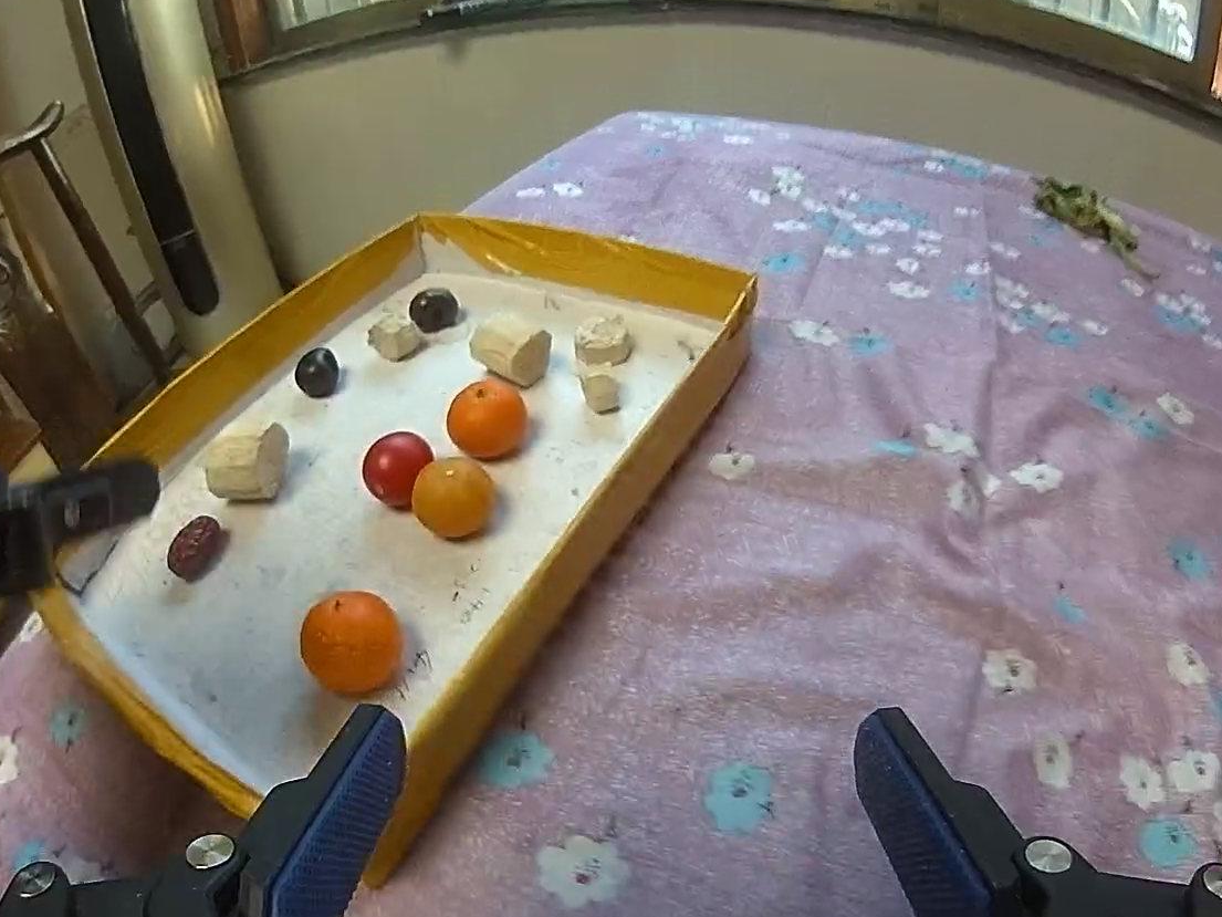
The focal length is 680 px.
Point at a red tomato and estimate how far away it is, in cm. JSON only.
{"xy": [397, 458], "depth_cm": 26.1}
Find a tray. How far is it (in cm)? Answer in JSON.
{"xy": [200, 668], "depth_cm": 22.4}
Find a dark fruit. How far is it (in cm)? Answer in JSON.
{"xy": [195, 548], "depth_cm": 24.8}
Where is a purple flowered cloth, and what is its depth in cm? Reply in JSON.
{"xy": [1048, 503], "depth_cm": 25.5}
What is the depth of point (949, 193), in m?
0.502
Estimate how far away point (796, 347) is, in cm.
34.3
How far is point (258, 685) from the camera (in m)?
0.221
